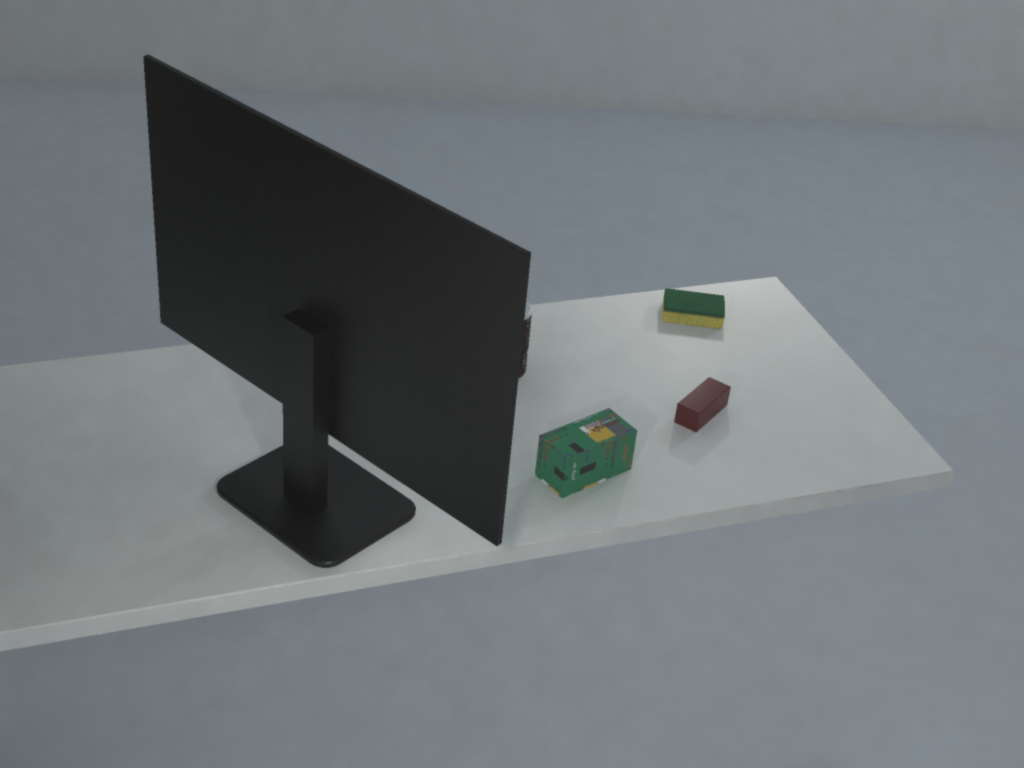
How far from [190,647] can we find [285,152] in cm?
129.0

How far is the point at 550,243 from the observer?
3970 mm

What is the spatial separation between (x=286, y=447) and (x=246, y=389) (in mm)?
274

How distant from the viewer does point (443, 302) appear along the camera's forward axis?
1.554 m

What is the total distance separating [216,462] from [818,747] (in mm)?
1245

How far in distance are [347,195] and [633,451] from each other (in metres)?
0.589

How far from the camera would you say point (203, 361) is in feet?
6.957

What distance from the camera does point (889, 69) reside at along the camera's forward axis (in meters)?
4.703

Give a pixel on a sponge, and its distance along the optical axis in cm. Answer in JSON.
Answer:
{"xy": [693, 308], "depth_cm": 229.9}

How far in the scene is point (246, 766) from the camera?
244.2 cm

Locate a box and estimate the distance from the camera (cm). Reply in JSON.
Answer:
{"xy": [585, 452], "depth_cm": 190.9}

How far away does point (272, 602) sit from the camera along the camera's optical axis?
1.765 m

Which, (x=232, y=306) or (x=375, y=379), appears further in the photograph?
(x=232, y=306)

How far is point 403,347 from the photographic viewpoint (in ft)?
5.350

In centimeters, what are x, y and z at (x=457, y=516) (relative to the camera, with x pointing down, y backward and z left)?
(15.1, -168.4, 6.2)

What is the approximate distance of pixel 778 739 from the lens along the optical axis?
258.6 centimetres

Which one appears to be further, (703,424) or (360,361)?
(703,424)

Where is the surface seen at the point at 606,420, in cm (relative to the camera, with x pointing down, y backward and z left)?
(4.9, -196.6, -12.6)

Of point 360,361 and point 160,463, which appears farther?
point 160,463
